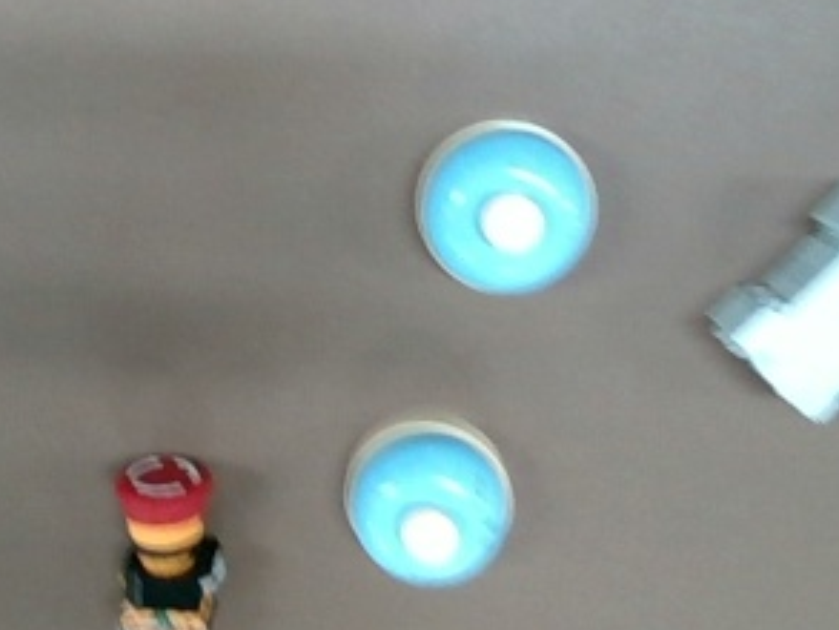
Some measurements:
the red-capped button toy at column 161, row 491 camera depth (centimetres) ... 42
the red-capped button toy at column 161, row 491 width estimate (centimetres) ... 4
